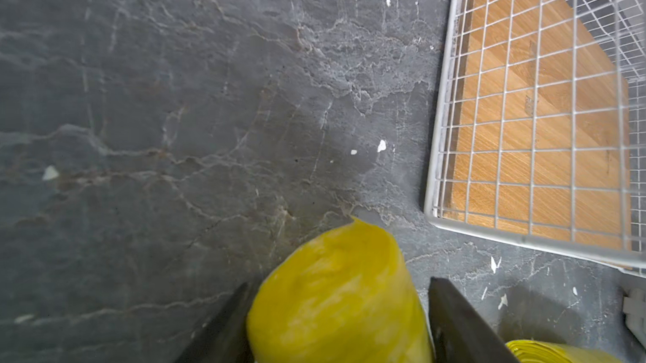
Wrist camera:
The side offset from the fingertips to the yellow roll @ (x=335, y=318) works out to 0.002 metres to the left.
